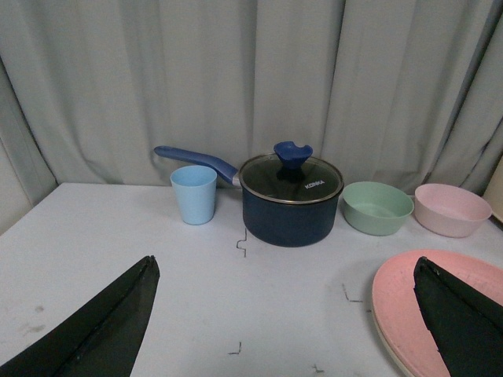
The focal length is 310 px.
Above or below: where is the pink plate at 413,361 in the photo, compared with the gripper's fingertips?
The pink plate at 413,361 appears below the gripper's fingertips in the photo.

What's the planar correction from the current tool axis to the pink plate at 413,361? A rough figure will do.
Aligning the claw with the pink plate at 413,361 in the gripper frame takes 16cm to the right and 25cm down.

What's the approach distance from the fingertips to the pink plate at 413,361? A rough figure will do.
About 12cm along the axis.

